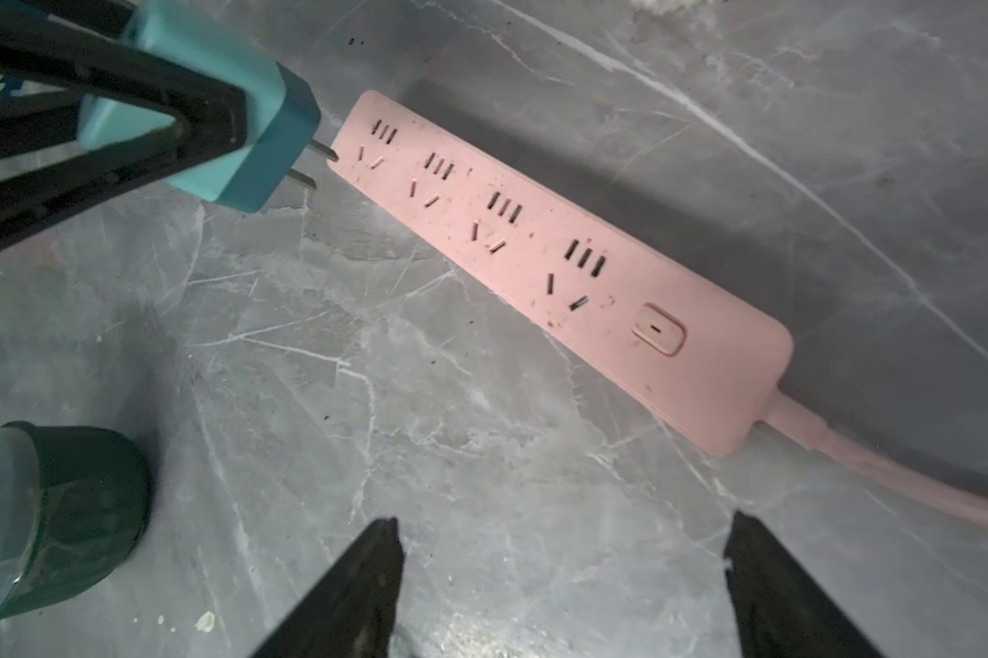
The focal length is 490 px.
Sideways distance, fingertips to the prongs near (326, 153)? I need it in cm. Left: 11.7 cm.
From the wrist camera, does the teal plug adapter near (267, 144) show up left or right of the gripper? Left.
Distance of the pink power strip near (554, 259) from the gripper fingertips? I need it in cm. 10.0 cm.
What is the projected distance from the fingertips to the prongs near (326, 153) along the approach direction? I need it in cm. 18.4 cm.
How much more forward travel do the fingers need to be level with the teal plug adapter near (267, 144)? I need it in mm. 82 mm.
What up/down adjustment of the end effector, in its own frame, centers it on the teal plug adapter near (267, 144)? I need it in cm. Up: 5.4 cm.
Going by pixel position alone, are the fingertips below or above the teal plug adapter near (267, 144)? Below.
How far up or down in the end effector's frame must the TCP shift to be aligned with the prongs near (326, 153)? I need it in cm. Up: 2.6 cm.
